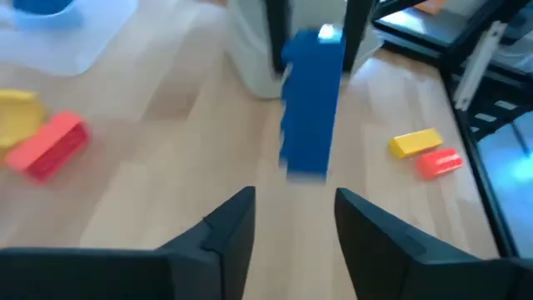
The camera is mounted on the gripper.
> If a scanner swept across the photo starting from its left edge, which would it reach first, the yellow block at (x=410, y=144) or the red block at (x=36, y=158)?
the red block
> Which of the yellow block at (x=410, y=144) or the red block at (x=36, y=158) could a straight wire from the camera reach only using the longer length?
the yellow block
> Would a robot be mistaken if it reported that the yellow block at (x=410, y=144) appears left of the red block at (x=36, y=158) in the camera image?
yes
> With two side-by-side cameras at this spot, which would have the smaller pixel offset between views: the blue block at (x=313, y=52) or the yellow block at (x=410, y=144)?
the yellow block
